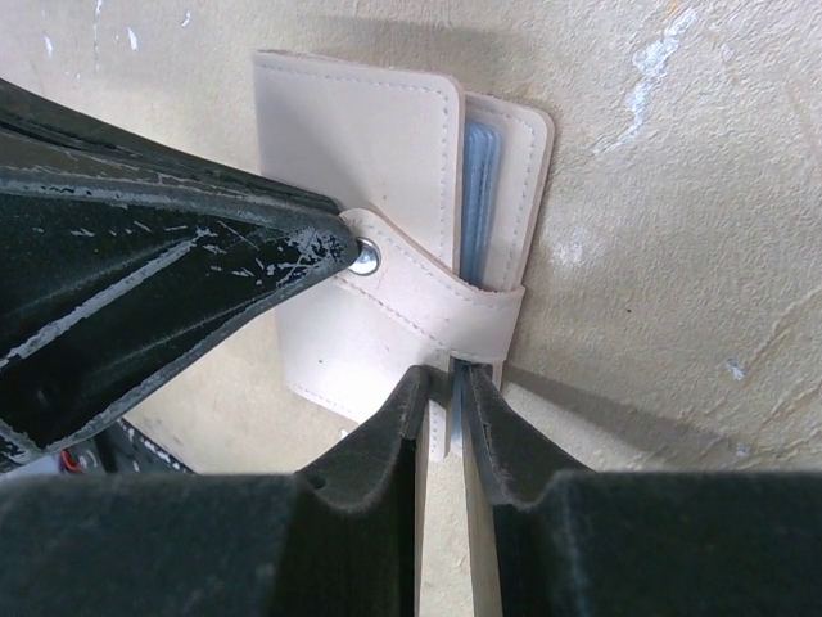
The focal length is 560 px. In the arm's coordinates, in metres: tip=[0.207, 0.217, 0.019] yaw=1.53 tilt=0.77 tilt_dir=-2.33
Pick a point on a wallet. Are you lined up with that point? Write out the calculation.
Wallet: pixel (427, 153)
Where the gripper would land if lowered straight down: (444, 374)
Offset right in the image ≈ 0.000 m
Offset up in the image ≈ 0.058 m
Image right, in the arm's axes = (cos(yaw), sin(yaw)) = (cos(1.53), sin(1.53)) = (0.041, 0.999)
Image up, in the arm's axes = (-sin(yaw), cos(yaw)) = (-0.999, 0.041)
Move = offset right * image right + offset up * image up = 0.000 * (0.041, 0.999) + 0.058 * (-0.999, 0.041) = (-0.058, 0.002) m
New position = tip + move = (0.207, 0.217) + (-0.058, 0.002) = (0.149, 0.219) m
Length of the move = sqrt((-0.058)^2 + 0.002^2) = 0.058 m
Lined up (within 0.02 m)? 0.058 >= 0.02, so no
